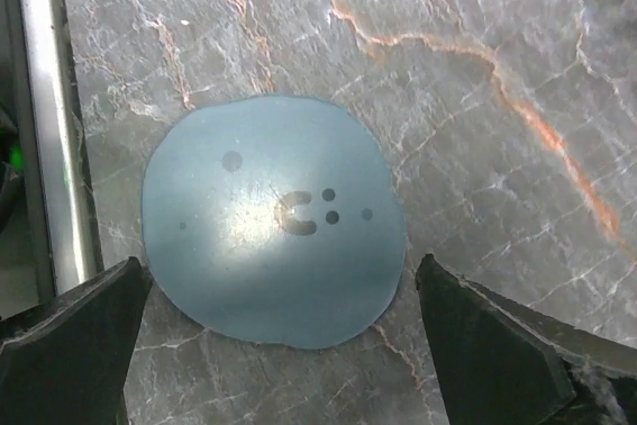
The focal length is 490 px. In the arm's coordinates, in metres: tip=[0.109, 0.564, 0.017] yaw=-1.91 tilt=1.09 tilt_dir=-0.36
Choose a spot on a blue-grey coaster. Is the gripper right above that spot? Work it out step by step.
Blue-grey coaster: at (275, 224)
Going straight down, the gripper lands at: (279, 271)
Offset right in the image ≈ -0.001 m
Offset up in the image ≈ 0.015 m
Image right, in the arm's axes = (cos(yaw), sin(yaw)) = (cos(-1.91), sin(-1.91)) = (-0.333, -0.943)
Image up, in the arm's axes = (-sin(yaw), cos(yaw)) = (0.943, -0.333)
Move = offset right × image right + offset up × image up = -0.001 × (-0.333, -0.943) + 0.015 × (0.943, -0.333) = (0.014, -0.004) m
Goal = tip + move = (0.109, 0.564) + (0.014, -0.004) = (0.123, 0.560) m
Length of the move = √(0.014² + (-0.004)²) = 0.015 m
Lined up (within 0.02 m)? 0.015 < 0.02, so yes
